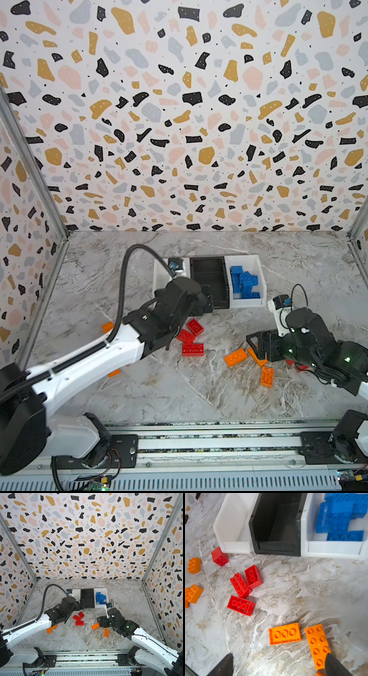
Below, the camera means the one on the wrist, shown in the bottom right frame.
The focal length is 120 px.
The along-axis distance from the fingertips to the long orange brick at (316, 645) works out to 81 millimeters.
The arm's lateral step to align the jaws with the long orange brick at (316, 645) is 66 millimeters right.
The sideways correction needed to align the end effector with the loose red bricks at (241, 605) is 88 millimeters left.
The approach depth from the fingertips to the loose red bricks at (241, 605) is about 180 millimeters.
